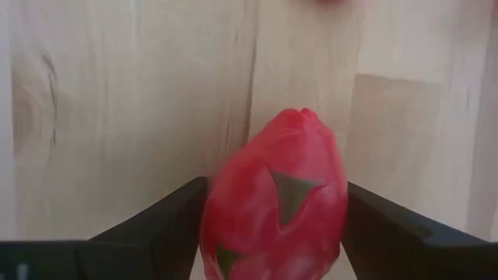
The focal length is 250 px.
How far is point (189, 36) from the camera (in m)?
0.10
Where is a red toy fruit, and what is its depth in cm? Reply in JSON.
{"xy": [274, 218], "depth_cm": 7.4}
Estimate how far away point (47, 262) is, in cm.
3.5
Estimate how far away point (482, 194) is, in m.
0.14
